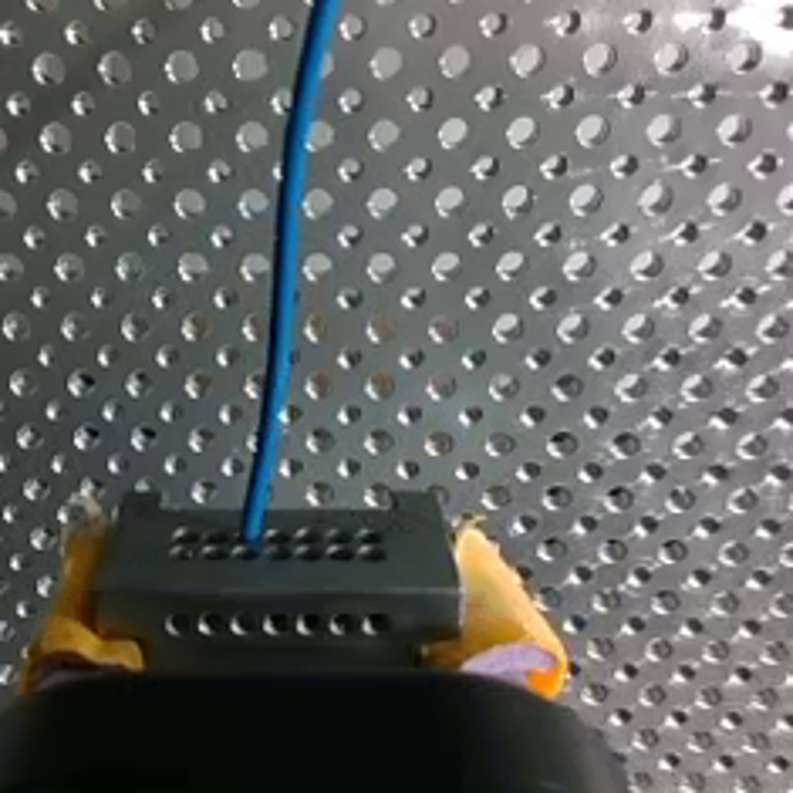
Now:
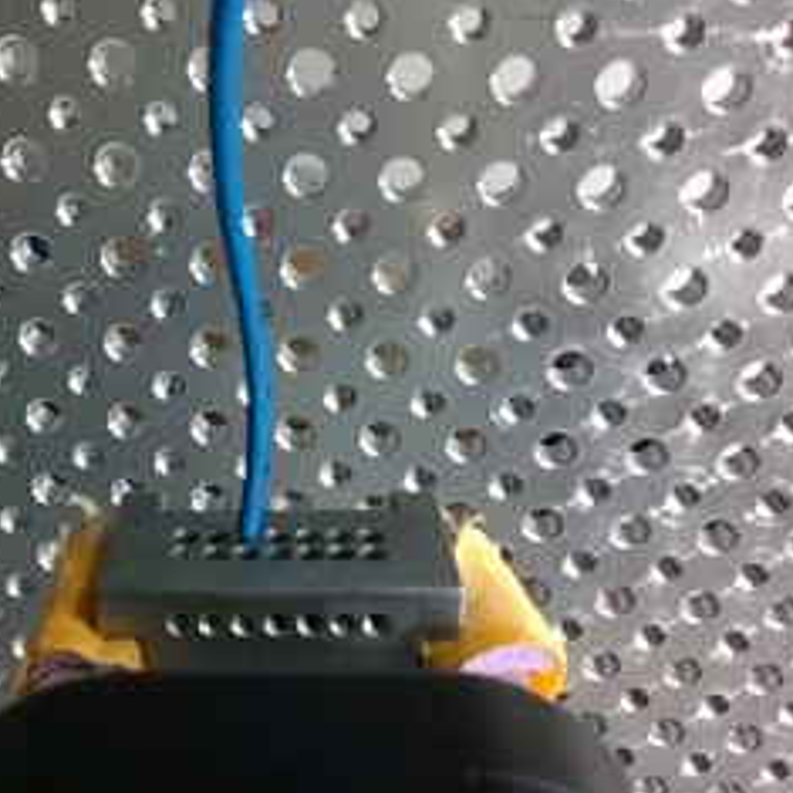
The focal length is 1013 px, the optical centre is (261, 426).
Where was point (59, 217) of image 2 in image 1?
[221, 417]
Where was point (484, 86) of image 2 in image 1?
[490, 331]
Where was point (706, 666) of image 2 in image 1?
[666, 690]
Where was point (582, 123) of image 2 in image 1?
[552, 350]
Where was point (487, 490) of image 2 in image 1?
hidden
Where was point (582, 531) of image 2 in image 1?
[573, 602]
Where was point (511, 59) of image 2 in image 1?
[505, 316]
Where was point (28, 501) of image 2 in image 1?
hidden
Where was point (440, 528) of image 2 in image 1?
on the gripper
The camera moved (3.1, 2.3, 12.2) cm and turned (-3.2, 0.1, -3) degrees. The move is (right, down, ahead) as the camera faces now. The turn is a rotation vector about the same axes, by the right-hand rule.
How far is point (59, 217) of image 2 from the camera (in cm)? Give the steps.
Match in image 1: (221, 417)
Lens distortion: small
Without the rotation = (221, 417) rotated by (3.2, -0.1, 3) degrees = (221, 358)
Parallax in x = 221 - 59 = 162 px
Pixels from centre = 221 - 261 = -40 px
Depth = (focal length * move right - pixels from centre * move ahead) / parallax = (1013 * 3.1 - (-40) * 12.2) / 162 = (3140.3 - (-488)) / 162 = 3628.3 / 162 = 22.4 cm
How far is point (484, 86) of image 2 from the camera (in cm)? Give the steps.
Match in image 1: (490, 331)
Lens distortion: small
Without the rotation = (490, 331) rotated by (3.2, -0.1, 3) degrees = (496, 286)
Parallax in y = 286 - 86 = 200 px
Pixels from centre = 286 - 426 = -140 px
Depth = (focal length * move down - pixels from centre * move ahead) / parallax = (1013 * 2.3 - (-140) * 12.2) / 200 = (2329.9 - (-1708)) / 200 = 4037.9 / 200 = 20.2 cm
